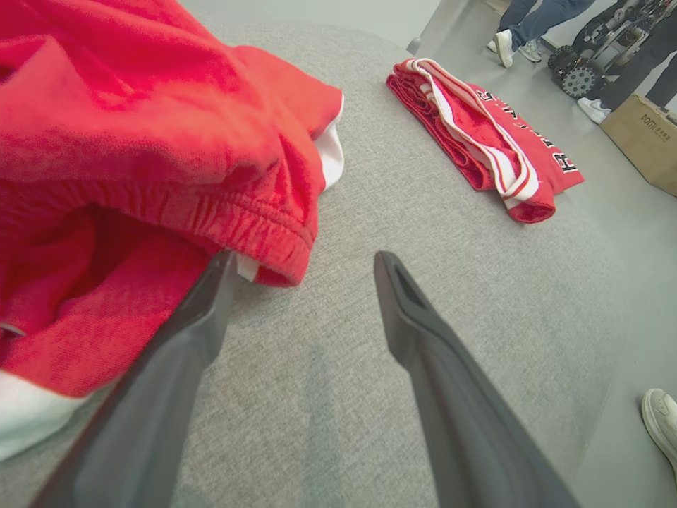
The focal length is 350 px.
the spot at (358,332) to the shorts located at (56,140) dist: 14.0cm
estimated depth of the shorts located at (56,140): 5.7cm
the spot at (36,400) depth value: 7.5cm
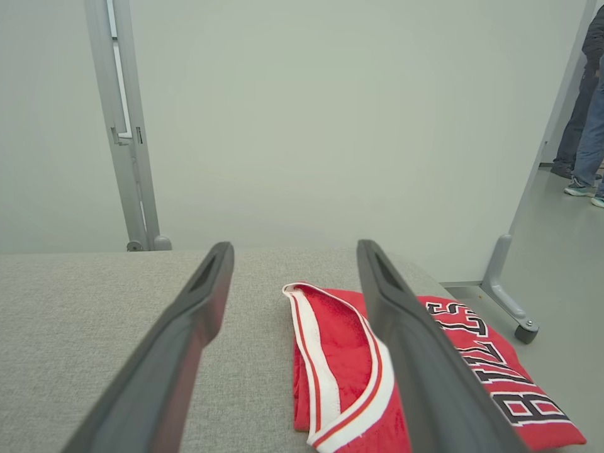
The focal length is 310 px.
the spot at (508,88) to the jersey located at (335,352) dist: 80.2cm
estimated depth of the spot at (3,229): 67.1cm
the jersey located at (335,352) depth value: 27.5cm
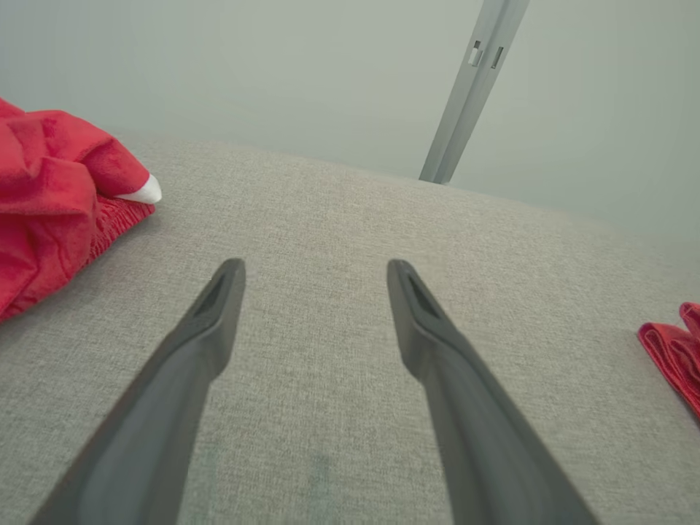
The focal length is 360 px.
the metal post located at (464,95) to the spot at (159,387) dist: 72.9cm
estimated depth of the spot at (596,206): 82.0cm
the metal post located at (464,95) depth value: 66.8cm
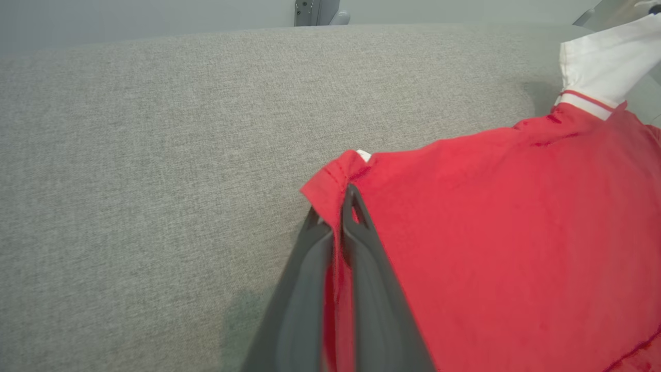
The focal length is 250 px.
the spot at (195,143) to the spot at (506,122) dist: 26.4cm
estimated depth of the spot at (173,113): 17.3cm
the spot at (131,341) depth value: 11.7cm
